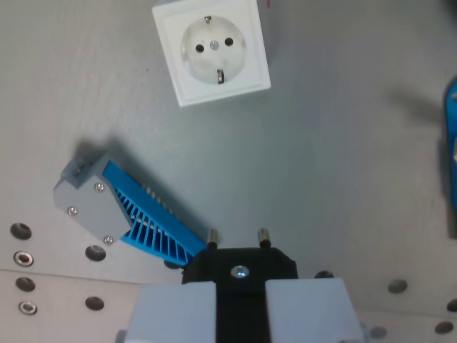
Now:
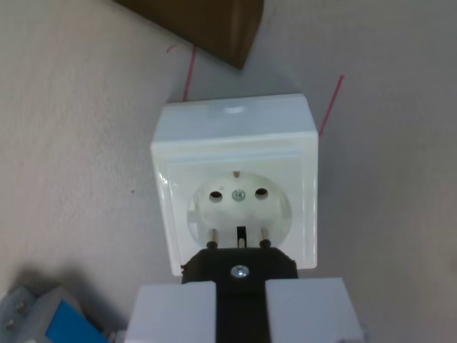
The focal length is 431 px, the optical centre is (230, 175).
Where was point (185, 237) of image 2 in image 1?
[182, 72]
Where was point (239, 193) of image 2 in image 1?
[214, 44]
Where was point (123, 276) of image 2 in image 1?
[149, 139]
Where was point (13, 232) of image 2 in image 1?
[70, 113]
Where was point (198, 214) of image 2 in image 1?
[190, 61]
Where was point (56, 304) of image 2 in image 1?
[106, 161]
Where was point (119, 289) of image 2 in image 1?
[148, 150]
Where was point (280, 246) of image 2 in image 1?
[244, 72]
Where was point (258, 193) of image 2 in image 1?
[227, 42]
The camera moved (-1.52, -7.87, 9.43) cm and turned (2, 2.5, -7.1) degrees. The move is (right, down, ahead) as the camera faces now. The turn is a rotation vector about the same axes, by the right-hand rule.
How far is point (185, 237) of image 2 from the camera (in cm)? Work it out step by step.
Same point in image 1: (182, 72)
Lens distortion: small
Without the rotation = (182, 72) rotated by (-2, -2.5, 7.1) degrees = (176, 81)
Parallax in y = 81 - 237 = -156 px
Pixels from centre = 81 - 175 = -94 px
Depth = (focal length * move down - pixels from centre * move ahead) / parallax = (431 * (-7.87) - (-94) * 9.43) / (-156) = (-3391.97 - (-886.42)) / (-156) = -2505.55 / (-156) = 16.1 cm
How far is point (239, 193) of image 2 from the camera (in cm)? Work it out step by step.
Same point in image 1: (214, 44)
Lens distortion: small
Without the rotation = (214, 44) rotated by (-2, -2.5, 7.1) degrees = (211, 58)
Parallax in y = 58 - 193 = -135 px
Pixels from centre = 58 - 175 = -117 px
Depth = (focal length * move down - pixels from centre * move ahead) / parallax = (431 * (-7.87) - (-117) * 9.43) / (-135) = (-3391.97 - (-1103.31)) / (-135) = -2288.66 / (-135) = 17.0 cm
